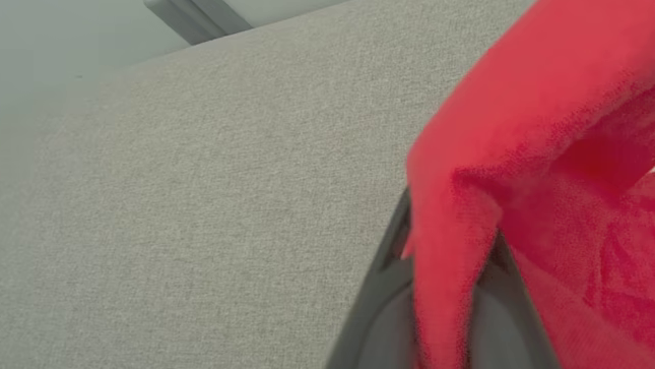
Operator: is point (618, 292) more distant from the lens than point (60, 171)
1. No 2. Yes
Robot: 1. No
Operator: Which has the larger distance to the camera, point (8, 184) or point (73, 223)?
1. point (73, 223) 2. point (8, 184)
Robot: 2. point (8, 184)
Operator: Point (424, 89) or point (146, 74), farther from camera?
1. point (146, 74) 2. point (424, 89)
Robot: 1. point (146, 74)
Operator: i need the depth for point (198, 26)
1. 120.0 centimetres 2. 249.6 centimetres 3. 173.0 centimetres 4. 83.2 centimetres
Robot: 4. 83.2 centimetres
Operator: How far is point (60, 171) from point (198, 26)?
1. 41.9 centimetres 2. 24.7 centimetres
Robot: 1. 41.9 centimetres
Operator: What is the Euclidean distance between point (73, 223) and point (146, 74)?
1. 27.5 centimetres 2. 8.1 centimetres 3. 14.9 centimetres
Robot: 3. 14.9 centimetres
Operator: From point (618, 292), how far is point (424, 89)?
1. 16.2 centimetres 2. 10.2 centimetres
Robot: 1. 16.2 centimetres
